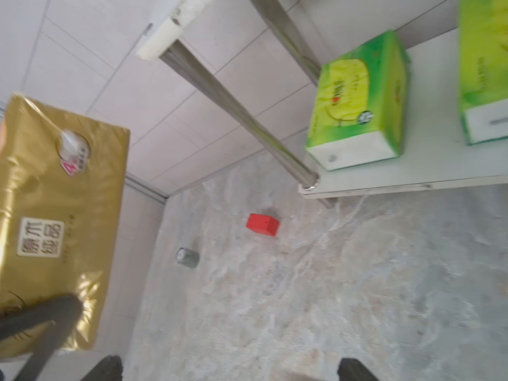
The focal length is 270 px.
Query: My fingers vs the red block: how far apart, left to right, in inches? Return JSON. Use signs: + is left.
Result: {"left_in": -2.5}
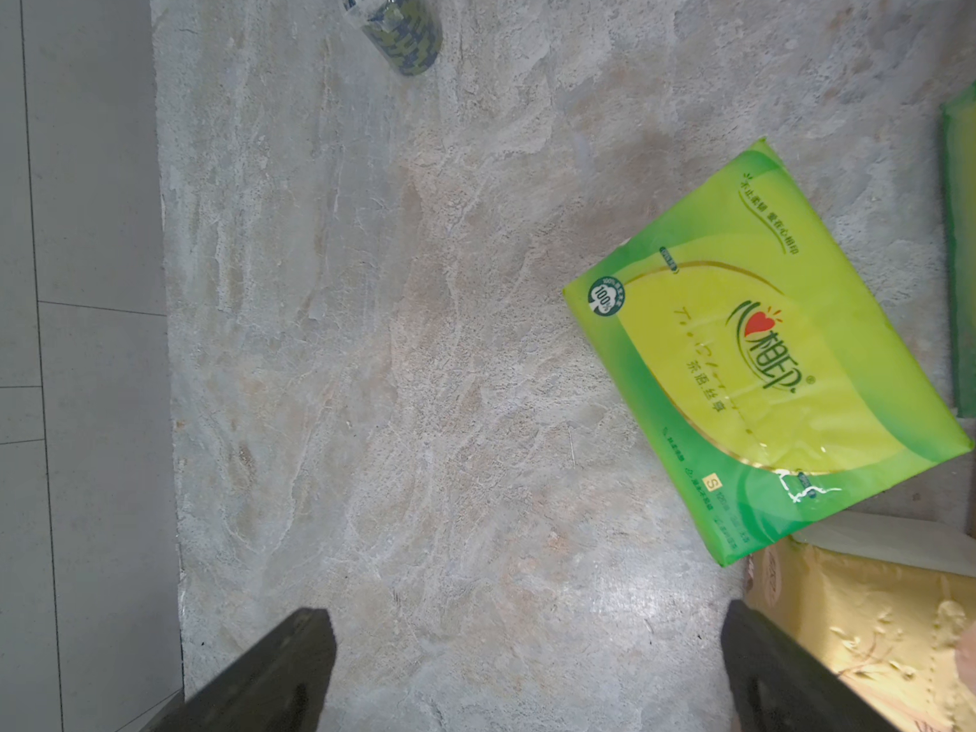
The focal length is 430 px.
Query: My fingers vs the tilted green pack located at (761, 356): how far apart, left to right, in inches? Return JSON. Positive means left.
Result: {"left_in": -3.4}
